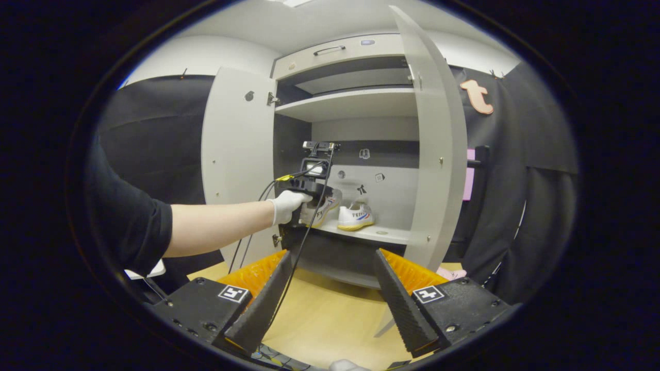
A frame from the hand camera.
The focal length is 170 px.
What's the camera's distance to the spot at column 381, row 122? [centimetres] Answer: 59.1
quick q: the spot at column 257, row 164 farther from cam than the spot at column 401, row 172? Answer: Nope.
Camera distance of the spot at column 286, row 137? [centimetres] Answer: 59.5
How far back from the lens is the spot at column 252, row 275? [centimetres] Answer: 9.4
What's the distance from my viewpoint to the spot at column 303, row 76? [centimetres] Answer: 46.3
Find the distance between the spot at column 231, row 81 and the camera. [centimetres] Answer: 32.2
